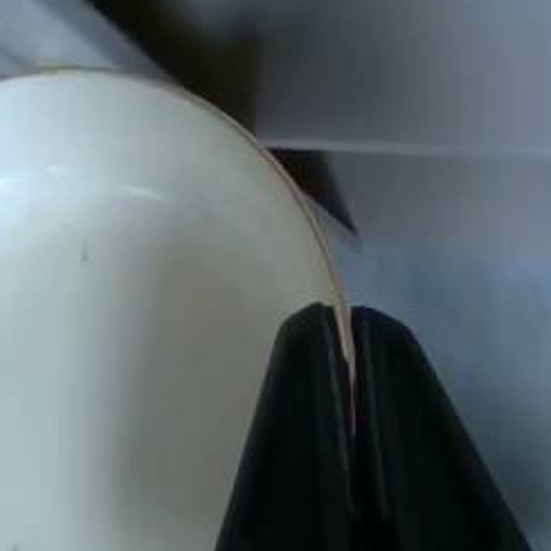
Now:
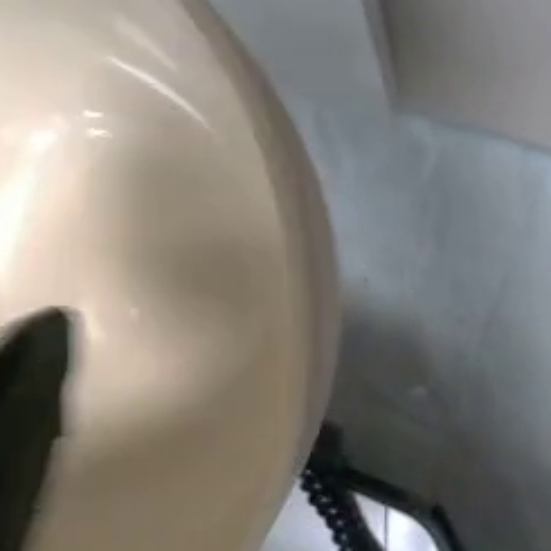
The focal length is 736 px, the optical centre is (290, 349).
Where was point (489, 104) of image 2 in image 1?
[423, 228]
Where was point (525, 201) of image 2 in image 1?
[479, 287]
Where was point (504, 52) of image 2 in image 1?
[425, 190]
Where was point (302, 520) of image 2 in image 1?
out of view
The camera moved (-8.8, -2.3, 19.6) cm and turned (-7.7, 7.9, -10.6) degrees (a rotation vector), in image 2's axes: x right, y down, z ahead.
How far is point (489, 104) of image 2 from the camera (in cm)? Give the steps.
In image 1: (423, 228)
Lens distortion: small
Without the rotation = (423, 228) rotated by (7.7, -7.9, 10.6) degrees = (352, 145)
Shift in x = 352 - 489 = -137 px
Pixels from centre = 352 - 290 = 62 px
Depth = (focal length × move right - pixels from centre × move ahead) / shift = (736 × (-8.8) - 62 × 19.6) / (-137) = (-6476.8 - 1215.2) / (-137) = -7692 / (-137) = 56.1 cm
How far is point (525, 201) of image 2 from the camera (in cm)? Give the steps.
In image 1: (479, 287)
Lens distortion: small
Without the rotation = (479, 287) rotated by (7.7, -7.9, 10.6) degrees = (394, 216)
Shift in x = 394 - 525 = -131 px
Pixels from centre = 394 - 290 = 104 px
Depth = (focal length × move right - pixels from centre × move ahead) / shift = (736 × (-8.8) - 104 × 19.6) / (-131) = (-6476.8 - 2038.4) / (-131) = -8515.2 / (-131) = 65.0 cm
